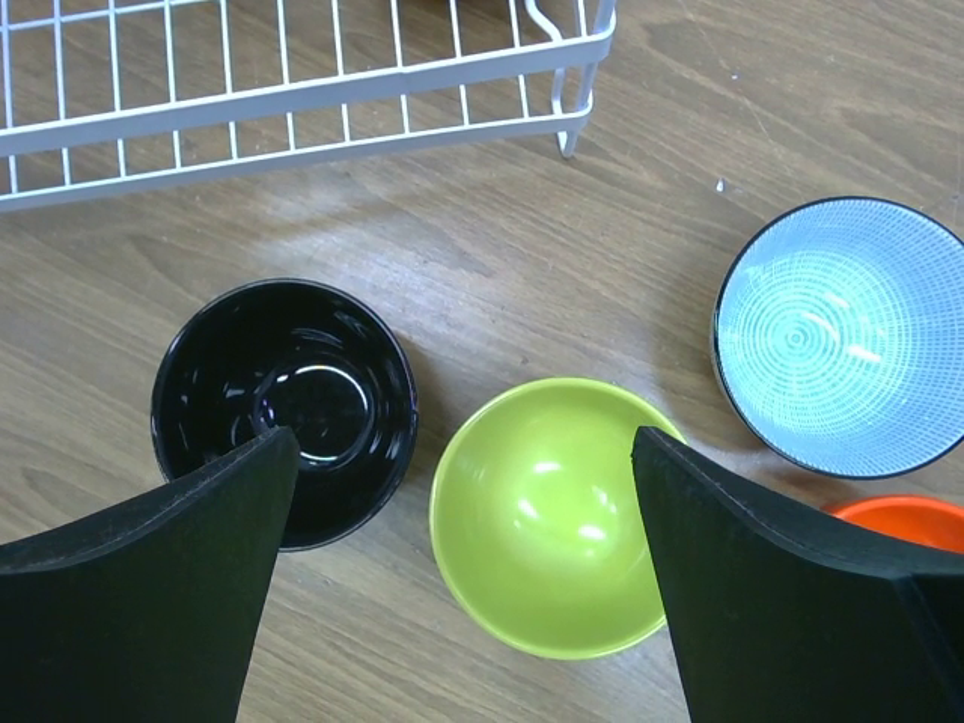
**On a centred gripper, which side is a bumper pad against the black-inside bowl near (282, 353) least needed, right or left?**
Right.

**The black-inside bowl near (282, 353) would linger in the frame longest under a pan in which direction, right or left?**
Left.

